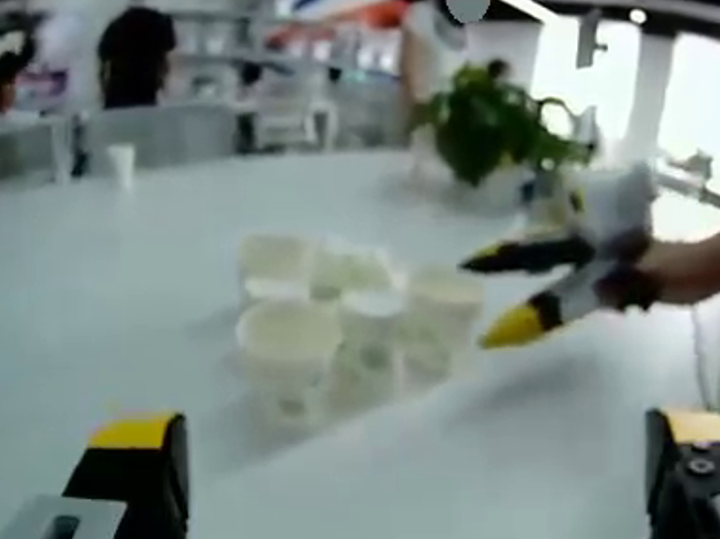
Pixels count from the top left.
Operator: Relative to the camera, is the surface at column 633, row 532 farther off than the surface at column 601, row 344? Format: JSON
Robot: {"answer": false}
Operator: I want to know how far the surface at column 295, row 266 is from the camera. Report lengths in mm. Roughly is fine. Format: JSON
Robot: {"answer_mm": 368}
Operator: Give me the range from the camera to the surface at column 396, row 179. Report lengths in mm. Roughly is fine. Format: JSON
Robot: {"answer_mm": 1032}
Operator: What is the distance between the camera and the surface at column 194, row 8 (mm)? Roughly is fine. Format: JSON
Robot: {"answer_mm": 3887}
